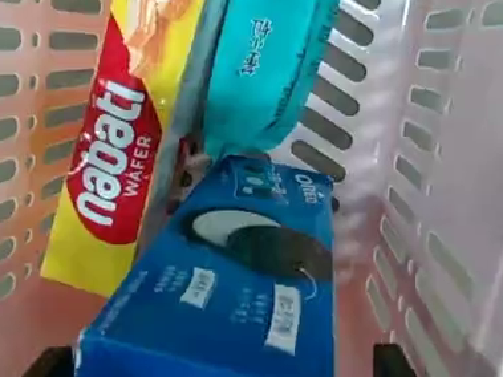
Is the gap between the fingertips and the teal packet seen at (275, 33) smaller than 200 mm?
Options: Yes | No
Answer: Yes
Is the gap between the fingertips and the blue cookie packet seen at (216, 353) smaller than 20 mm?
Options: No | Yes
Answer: No
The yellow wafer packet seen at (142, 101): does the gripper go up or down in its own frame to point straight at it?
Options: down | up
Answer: up
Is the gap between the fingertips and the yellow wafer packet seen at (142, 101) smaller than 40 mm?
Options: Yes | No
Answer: No
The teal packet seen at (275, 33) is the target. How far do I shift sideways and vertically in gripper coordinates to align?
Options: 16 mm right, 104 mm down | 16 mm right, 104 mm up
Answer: 16 mm right, 104 mm up
